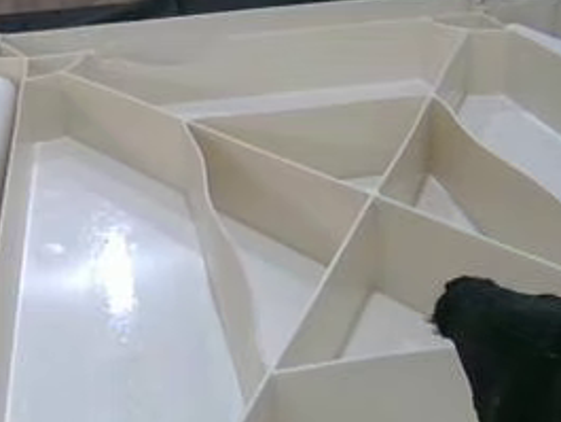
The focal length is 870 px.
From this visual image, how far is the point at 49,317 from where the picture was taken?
26.4 cm

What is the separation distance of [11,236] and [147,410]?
108 mm

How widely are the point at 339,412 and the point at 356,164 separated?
16.1 cm

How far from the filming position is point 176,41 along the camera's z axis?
0.48 m

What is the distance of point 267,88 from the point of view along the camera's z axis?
45.8 cm

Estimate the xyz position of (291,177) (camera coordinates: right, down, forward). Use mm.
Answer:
(3, -12, 308)

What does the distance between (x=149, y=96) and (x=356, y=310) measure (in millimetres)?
233

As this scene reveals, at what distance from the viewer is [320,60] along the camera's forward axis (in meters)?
0.47

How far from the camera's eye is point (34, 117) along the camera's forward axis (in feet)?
1.35

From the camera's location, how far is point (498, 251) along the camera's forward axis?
243 millimetres

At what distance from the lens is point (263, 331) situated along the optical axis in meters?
0.25

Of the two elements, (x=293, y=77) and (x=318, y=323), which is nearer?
(x=318, y=323)

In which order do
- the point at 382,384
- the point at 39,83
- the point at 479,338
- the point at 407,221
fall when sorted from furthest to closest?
the point at 39,83 > the point at 407,221 > the point at 382,384 > the point at 479,338

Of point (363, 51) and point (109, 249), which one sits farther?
point (363, 51)

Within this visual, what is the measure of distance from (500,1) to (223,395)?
13.36 inches

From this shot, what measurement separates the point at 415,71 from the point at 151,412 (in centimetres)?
27.5

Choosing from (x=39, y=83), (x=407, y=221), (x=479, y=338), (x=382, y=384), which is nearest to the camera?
(x=479, y=338)

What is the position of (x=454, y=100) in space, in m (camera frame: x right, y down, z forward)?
(0.076, -0.049, 0.402)

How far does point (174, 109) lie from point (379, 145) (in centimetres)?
12.3

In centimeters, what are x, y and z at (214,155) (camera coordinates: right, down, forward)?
(-2.6, -2.1, 33.5)

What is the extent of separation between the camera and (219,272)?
0.919 feet

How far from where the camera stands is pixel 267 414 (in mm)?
199
